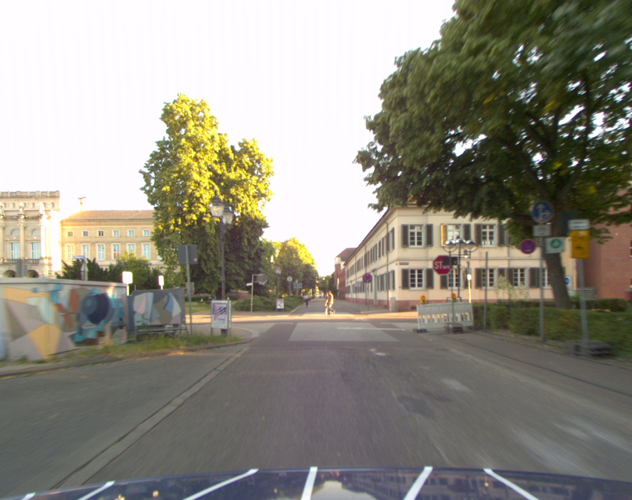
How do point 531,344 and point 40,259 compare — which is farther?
point 40,259

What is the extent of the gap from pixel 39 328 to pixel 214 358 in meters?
3.67

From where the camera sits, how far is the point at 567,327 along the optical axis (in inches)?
335

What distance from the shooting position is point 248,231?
35.8 meters

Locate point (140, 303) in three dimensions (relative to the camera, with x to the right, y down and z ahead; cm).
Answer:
(-501, 154, 951)

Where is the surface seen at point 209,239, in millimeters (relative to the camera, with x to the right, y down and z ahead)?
(-10449, -890, 33532)

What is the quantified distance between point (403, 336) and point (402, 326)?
12.3ft

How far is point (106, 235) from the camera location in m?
74.6

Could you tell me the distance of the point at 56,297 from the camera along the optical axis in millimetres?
7127

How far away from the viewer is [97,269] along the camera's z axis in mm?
34086

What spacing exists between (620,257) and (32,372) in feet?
117

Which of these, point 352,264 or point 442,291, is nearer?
point 442,291

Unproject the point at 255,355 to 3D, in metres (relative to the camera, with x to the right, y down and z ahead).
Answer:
(-1.65, 2.90, 8.94)

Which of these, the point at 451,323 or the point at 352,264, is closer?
the point at 451,323

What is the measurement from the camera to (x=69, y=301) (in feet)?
24.4

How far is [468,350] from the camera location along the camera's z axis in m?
9.11

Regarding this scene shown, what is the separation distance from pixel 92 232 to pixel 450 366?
84.3m

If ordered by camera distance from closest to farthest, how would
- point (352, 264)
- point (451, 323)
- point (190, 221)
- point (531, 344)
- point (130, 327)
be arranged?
1. point (531, 344)
2. point (130, 327)
3. point (451, 323)
4. point (190, 221)
5. point (352, 264)

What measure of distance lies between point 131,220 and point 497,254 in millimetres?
72097

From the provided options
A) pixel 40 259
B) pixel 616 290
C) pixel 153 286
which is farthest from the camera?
pixel 40 259

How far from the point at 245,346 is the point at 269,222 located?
2786 cm

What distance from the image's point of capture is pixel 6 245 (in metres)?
70.7

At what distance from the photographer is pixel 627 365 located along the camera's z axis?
262 inches
